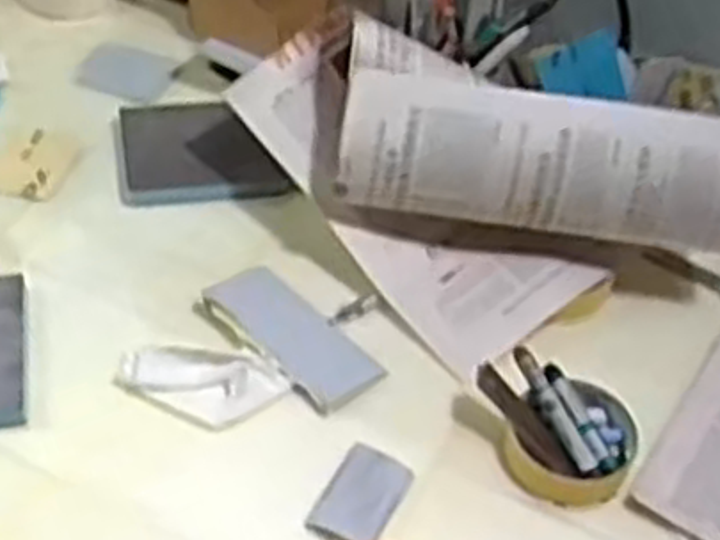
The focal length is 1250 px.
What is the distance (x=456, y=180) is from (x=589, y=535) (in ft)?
0.807

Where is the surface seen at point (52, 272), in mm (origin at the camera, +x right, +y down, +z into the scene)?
(-211, 2, 851)

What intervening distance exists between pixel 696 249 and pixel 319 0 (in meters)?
0.346

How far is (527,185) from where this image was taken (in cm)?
81.2

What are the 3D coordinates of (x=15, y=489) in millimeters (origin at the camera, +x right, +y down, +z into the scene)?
(-206, 131, 734)

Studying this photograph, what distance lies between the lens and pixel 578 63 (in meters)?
0.852

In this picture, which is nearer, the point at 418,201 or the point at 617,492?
the point at 617,492

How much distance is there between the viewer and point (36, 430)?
30.00 inches

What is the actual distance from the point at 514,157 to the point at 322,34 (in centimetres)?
17.0

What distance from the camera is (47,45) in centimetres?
103.1

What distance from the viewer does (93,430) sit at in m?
0.767

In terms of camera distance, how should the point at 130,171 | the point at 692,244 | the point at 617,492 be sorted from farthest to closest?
the point at 130,171 > the point at 692,244 > the point at 617,492

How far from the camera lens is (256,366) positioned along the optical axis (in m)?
0.803

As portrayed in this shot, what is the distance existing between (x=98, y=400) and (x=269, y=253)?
0.547 feet

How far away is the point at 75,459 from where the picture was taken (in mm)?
753

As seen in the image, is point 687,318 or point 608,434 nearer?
point 608,434

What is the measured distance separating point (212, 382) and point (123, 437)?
0.067 metres

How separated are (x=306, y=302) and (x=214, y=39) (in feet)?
0.912

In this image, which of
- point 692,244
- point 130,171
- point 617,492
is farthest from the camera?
point 130,171

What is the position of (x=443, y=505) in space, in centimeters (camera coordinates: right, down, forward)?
(5.0, 14.1, 74.4)

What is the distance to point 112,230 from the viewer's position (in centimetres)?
88.8

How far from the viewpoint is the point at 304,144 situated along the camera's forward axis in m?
0.871
